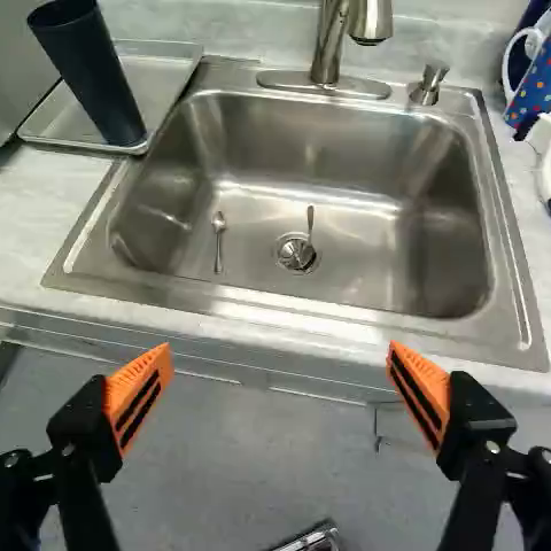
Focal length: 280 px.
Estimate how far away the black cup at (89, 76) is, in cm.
38.3
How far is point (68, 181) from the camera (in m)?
0.430
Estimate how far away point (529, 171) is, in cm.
44.5
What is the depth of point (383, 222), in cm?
65.5
